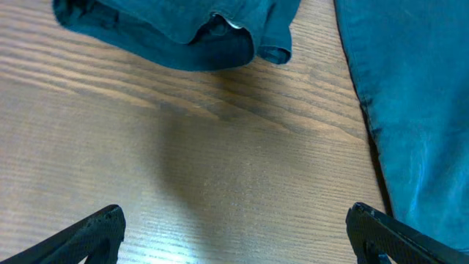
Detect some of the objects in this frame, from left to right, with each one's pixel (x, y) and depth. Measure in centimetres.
dark teal cloth: [179, 34], 22.2 cm
dark teal cloth: [408, 60], 27.3 cm

